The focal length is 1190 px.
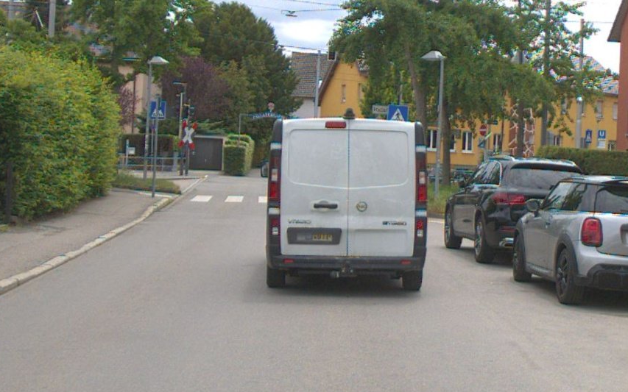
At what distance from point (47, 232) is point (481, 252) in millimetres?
8117

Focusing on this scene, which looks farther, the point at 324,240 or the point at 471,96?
the point at 471,96

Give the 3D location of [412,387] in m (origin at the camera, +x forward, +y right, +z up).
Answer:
(8.07, 0.67, -1.24)

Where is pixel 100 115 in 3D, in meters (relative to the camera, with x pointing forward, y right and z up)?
(30.12, -5.34, 1.94)

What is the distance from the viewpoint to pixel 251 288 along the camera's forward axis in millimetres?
13792

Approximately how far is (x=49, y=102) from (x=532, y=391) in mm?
17893

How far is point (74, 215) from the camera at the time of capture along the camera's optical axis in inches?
1045

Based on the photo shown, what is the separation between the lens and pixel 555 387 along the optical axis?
8.16 meters

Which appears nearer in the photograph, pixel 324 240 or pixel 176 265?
pixel 324 240

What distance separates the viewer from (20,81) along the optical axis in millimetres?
22815

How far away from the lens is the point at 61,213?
87.2 ft

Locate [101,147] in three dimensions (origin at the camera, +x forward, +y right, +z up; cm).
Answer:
(3059, -538, 118)

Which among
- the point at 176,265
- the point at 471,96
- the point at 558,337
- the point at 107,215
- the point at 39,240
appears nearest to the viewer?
the point at 558,337

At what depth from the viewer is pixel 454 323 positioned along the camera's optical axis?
36.6ft

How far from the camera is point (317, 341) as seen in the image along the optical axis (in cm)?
1014

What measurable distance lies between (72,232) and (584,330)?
1300 cm

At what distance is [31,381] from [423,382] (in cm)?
270

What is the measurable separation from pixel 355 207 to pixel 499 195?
17.3 feet

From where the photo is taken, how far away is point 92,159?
1169 inches

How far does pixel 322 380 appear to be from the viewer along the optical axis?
8297mm

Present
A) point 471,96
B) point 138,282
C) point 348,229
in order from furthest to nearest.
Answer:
point 471,96 → point 138,282 → point 348,229

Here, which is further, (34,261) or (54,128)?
(54,128)

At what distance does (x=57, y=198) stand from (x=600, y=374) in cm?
1830
